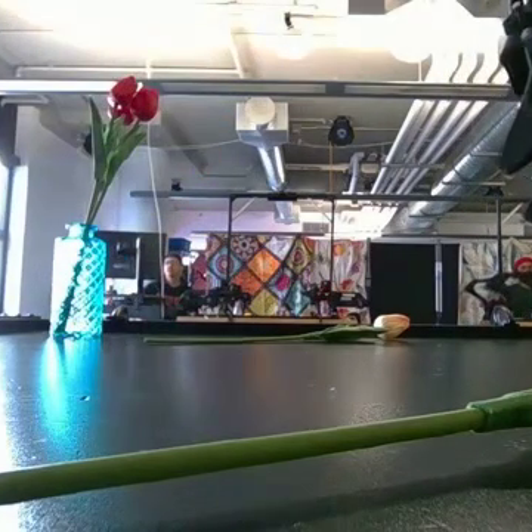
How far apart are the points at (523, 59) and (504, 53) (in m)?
0.013
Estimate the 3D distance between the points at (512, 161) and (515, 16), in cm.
11.3
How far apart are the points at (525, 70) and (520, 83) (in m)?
0.013
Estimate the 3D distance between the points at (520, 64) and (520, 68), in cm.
0.4
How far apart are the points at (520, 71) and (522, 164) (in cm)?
11.4
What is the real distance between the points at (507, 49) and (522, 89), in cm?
4.1
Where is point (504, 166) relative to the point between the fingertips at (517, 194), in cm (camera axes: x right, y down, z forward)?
-1.5, -1.3, -1.8
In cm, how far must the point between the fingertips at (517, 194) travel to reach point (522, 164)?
2.7
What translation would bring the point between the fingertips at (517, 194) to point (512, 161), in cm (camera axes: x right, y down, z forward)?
-1.2, -1.5, -2.0
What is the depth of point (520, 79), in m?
0.346
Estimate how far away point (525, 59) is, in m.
0.330
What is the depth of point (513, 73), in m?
0.345
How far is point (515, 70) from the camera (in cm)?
34.2
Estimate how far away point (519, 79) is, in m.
0.347
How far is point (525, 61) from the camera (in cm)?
33.1
